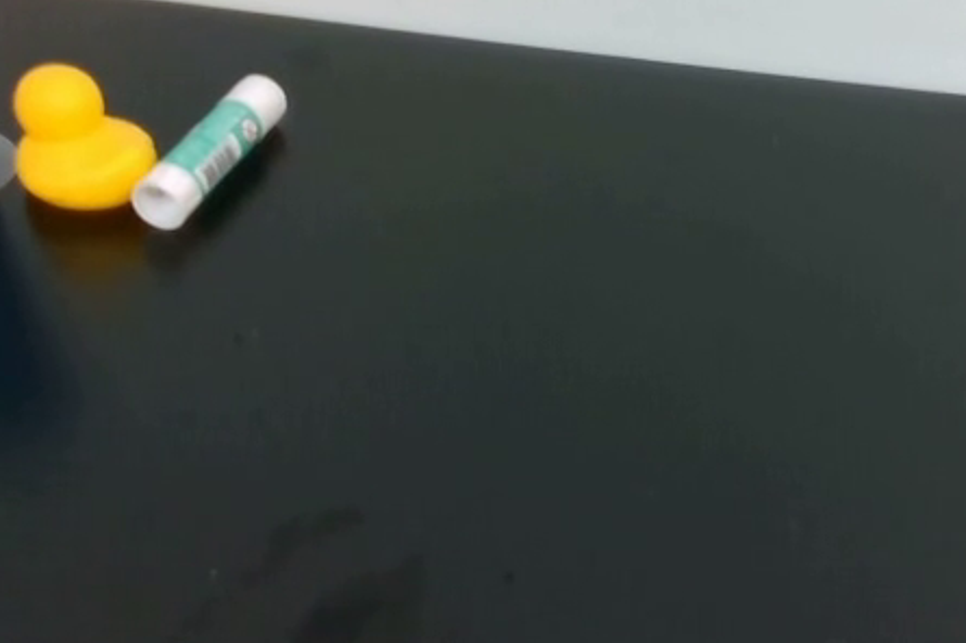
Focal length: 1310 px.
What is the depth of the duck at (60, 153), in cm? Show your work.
Real span ≈ 4.6 cm
Endpoints: (26, 188), (105, 109)
Span in the image = sqrt((105 - 26)^2 + (188 - 109)^2) = 112 px
Distance = focal length * real span / span in the image = 1310 * 4.6 / 112 = 53.8 cm
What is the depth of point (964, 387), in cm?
52.9
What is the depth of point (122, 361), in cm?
48.2
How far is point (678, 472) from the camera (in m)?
0.472
